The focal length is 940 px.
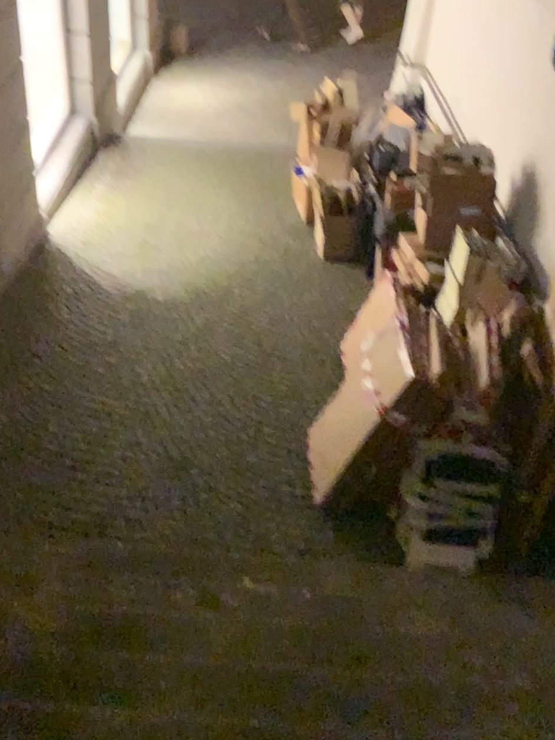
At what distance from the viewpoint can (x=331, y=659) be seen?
320 cm

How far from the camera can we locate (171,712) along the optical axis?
2.77 meters

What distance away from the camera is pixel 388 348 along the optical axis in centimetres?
467

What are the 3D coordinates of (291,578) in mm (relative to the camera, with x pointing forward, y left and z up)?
(3973, -58, -873)

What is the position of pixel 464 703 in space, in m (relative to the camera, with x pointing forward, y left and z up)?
(2.97, -0.58, -1.03)

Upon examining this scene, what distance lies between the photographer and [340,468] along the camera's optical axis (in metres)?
4.45

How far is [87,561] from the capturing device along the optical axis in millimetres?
3928

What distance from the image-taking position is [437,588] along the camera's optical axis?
159 inches

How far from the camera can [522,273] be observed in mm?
4860

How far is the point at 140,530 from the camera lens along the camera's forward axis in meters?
4.30

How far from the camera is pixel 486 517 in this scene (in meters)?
4.19

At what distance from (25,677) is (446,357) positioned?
2.36 m

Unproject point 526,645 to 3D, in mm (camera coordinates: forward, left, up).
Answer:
(3472, -904, -1001)
